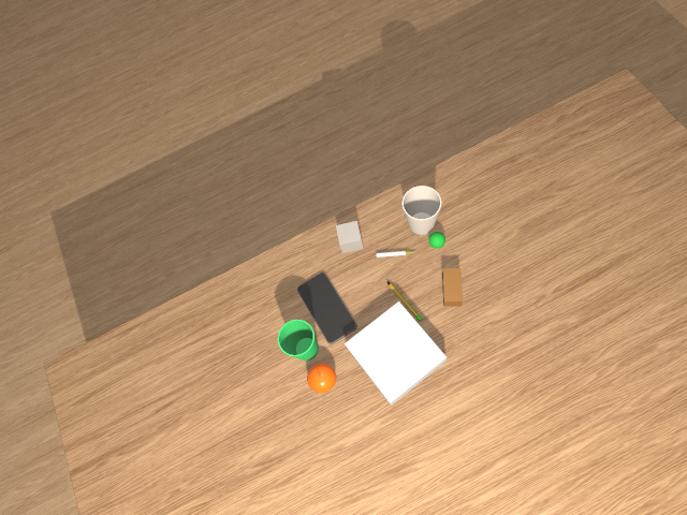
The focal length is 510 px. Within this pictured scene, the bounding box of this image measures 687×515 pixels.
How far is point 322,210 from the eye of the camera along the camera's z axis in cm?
214.9

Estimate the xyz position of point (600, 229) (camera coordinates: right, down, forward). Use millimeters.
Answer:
(573, -63, 1142)

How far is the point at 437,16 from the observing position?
8.063 feet

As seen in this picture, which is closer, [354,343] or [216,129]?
[354,343]

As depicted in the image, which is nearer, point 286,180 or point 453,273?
point 453,273

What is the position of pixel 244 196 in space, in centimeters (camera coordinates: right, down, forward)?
(-43.2, -26.4, 222.8)

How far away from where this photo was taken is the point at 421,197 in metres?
1.163

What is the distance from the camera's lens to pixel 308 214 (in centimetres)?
215.2

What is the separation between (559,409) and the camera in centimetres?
101.5

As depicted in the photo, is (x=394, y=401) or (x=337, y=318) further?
(x=337, y=318)

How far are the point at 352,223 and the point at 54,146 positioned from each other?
1.989m

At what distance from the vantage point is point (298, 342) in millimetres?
1135

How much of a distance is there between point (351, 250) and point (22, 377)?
1.640m

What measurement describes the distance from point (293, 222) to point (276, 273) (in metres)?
0.955

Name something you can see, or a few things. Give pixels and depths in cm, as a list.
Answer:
- cup (421, 207): 119.6 cm
- box (395, 352): 105.5 cm
- block (349, 237): 116.3 cm

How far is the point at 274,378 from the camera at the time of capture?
3.666 ft

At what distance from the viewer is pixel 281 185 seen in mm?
2224

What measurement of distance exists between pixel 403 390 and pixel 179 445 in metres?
0.492
